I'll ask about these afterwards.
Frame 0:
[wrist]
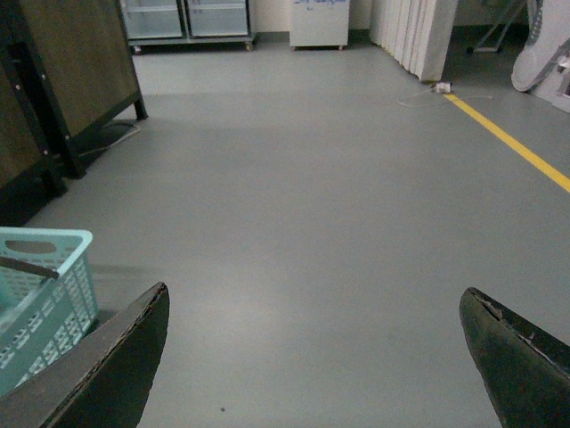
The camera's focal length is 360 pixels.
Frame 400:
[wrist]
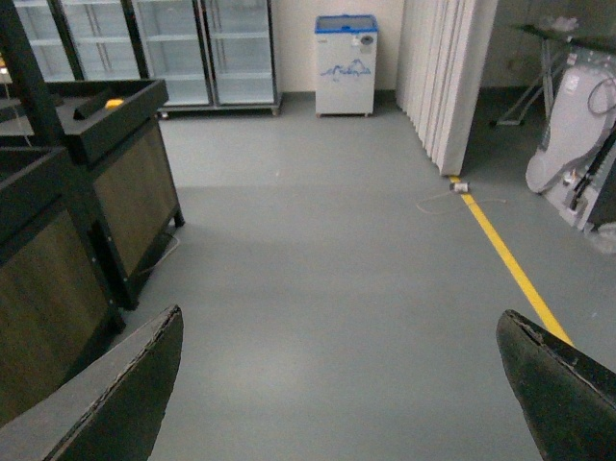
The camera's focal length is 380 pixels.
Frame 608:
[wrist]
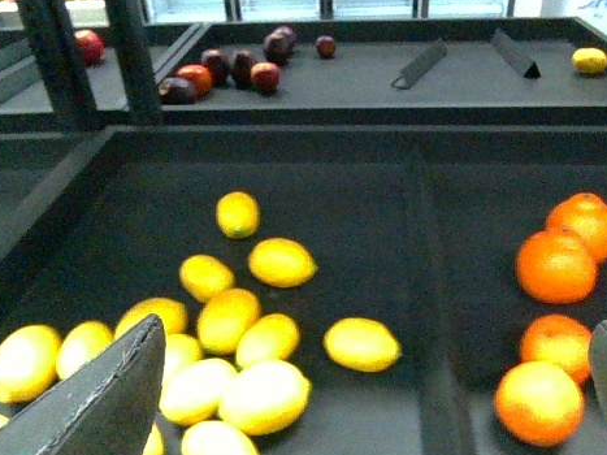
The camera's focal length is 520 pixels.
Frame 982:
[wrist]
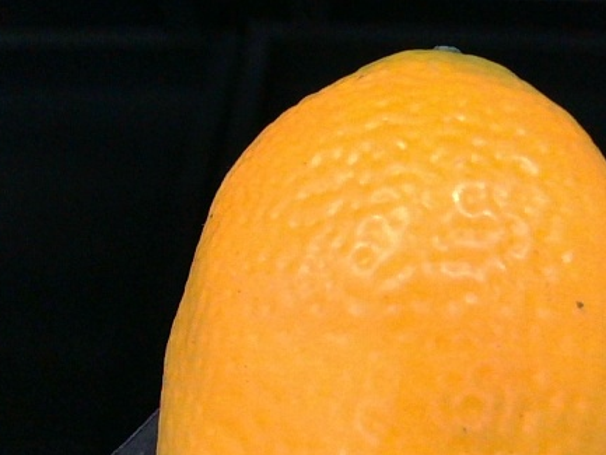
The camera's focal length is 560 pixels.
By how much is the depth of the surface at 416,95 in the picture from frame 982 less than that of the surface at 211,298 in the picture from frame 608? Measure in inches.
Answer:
22.7in
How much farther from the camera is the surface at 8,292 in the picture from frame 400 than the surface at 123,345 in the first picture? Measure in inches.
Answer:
31.4in
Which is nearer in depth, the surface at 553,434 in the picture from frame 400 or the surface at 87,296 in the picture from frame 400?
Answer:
the surface at 553,434 in the picture from frame 400
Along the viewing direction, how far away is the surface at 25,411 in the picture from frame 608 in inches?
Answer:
2.9in
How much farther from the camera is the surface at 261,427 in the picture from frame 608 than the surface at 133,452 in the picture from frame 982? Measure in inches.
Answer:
16.5in
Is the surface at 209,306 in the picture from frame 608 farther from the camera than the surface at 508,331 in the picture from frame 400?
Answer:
yep
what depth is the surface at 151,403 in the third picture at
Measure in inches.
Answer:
3.7in
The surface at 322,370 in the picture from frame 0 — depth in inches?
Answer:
25.6in
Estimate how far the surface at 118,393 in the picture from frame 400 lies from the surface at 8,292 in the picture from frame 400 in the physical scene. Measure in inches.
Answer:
40.9in
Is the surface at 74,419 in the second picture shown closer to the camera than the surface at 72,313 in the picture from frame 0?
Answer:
yep
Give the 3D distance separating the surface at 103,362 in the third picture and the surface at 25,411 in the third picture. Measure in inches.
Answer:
0.5in
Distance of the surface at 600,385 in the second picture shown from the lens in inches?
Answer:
2.8in
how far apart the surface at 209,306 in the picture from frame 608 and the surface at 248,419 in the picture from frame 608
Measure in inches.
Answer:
6.5in
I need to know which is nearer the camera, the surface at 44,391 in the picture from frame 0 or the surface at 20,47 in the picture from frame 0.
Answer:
the surface at 44,391 in the picture from frame 0
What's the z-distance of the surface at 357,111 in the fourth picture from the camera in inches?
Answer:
2.7in
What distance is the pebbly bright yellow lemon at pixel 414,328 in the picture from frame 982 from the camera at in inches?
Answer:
2.2in
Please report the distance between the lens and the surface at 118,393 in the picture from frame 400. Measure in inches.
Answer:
2.8in
